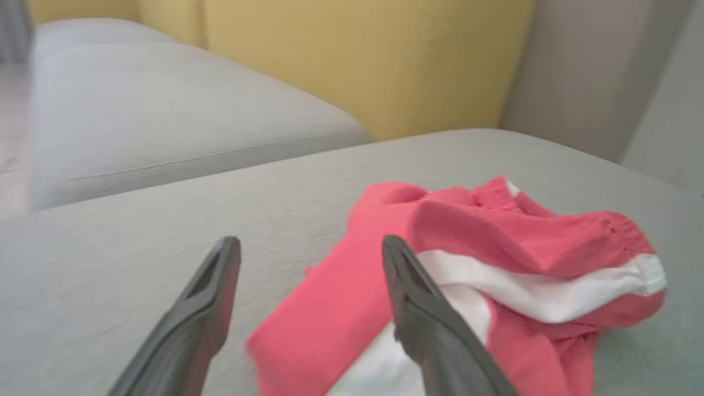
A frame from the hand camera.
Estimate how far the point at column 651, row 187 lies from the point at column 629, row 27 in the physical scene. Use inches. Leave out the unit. 15
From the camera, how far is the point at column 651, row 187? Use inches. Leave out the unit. 18
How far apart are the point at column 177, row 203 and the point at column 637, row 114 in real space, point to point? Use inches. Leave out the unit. 37
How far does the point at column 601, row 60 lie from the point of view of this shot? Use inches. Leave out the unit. 29
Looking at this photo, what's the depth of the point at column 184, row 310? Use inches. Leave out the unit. 3
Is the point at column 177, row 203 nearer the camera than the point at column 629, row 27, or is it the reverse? point at column 177, row 203
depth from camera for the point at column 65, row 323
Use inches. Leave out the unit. 7
